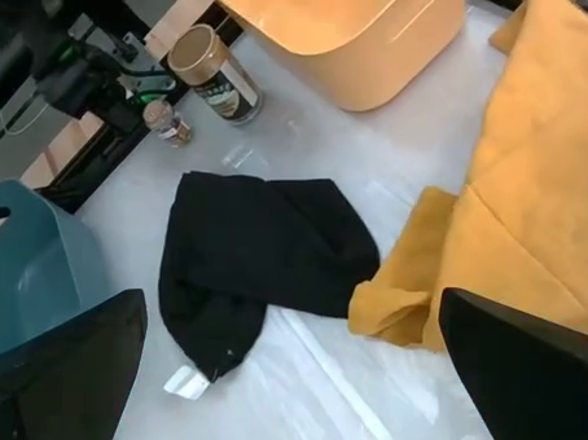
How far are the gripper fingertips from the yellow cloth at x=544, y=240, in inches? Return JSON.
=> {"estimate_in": 10.0}
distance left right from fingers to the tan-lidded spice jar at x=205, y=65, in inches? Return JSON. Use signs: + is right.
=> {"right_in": -2.5}
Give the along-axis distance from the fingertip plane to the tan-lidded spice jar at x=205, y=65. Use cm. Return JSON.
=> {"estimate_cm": 36.7}
